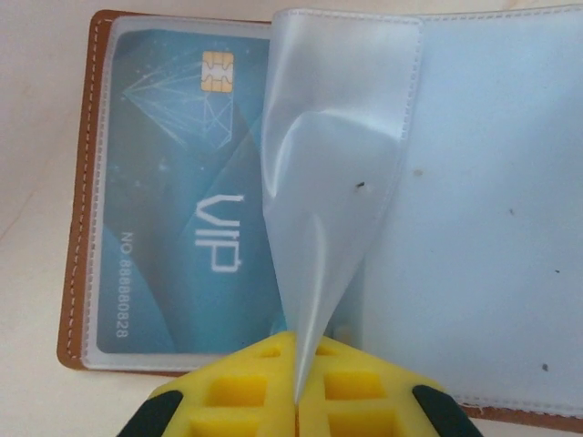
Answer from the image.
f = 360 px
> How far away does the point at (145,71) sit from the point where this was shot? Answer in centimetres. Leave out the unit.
9.7
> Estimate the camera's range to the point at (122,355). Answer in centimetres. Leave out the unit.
9.3
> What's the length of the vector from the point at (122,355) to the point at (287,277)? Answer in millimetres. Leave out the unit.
48
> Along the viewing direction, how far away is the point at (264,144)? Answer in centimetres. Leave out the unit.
9.6
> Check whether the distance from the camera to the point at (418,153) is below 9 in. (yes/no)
Yes
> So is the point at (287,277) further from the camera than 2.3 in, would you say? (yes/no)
Yes
